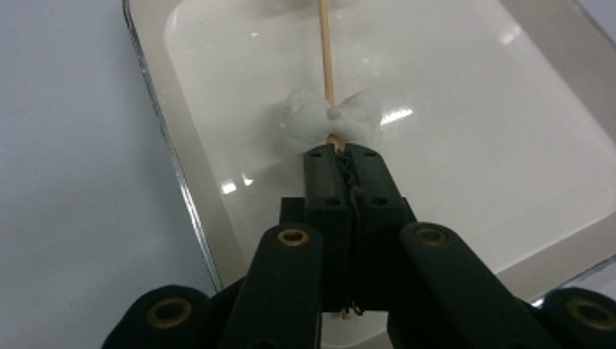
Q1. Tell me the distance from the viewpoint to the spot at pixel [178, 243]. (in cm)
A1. 11.0

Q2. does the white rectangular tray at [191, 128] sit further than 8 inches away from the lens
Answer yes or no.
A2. no

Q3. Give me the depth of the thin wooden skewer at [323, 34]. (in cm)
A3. 13.5

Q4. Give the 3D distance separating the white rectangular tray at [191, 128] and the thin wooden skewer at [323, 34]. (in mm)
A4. 58

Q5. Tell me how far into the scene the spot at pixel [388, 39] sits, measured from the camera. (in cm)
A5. 14.4

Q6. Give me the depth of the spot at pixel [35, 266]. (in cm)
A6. 10.4

